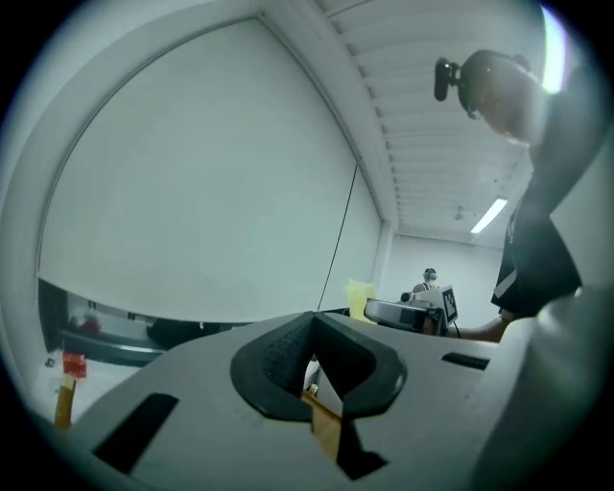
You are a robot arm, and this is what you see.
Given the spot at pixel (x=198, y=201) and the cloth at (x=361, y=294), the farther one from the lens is the spot at pixel (x=198, y=201).
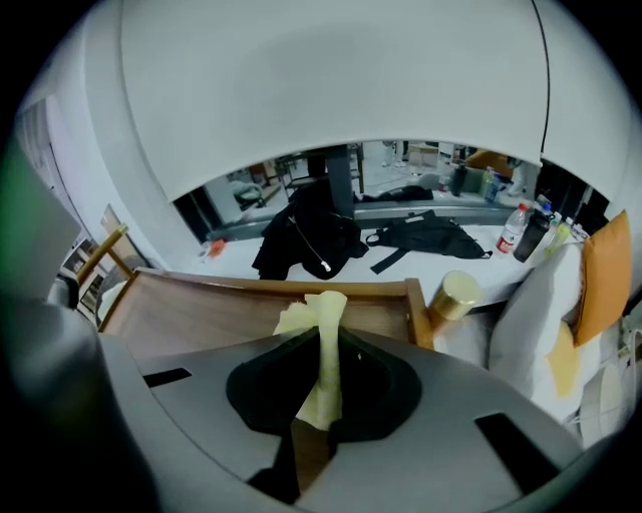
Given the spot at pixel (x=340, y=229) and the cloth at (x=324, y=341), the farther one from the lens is the spot at pixel (x=340, y=229).
